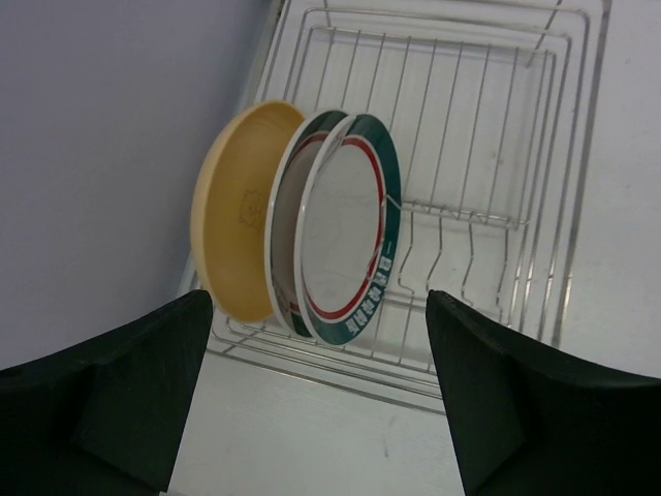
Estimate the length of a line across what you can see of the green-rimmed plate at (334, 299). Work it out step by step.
Real size ≈ 18.6 cm
Edge pixels: (333, 344), (361, 114)
Apparent size = sqrt((361 - 333)^2 + (344 - 114)^2) = 232 px
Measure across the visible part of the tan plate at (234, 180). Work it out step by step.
Real size ≈ 15.8 cm
Edge pixels: (223, 311), (256, 106)
Apparent size = sqrt((256 - 223)^2 + (311 - 106)^2) = 208 px
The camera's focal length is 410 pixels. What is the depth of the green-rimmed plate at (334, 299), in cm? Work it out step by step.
Distance = focal length * real size / apparent size = 410 * 18.6 / 232 = 32.9 cm
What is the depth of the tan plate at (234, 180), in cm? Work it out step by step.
Distance = focal length * real size / apparent size = 410 * 15.8 / 208 = 31.1 cm
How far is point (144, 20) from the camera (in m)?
0.36
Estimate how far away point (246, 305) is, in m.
0.33
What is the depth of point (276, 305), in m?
0.28
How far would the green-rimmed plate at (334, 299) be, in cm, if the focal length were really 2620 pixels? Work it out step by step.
Distance = focal length * real size / apparent size = 2620 * 18.6 / 232 = 210.1 cm
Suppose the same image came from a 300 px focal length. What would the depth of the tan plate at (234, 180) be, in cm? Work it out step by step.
Distance = focal length * real size / apparent size = 300 * 15.8 / 208 = 22.8 cm
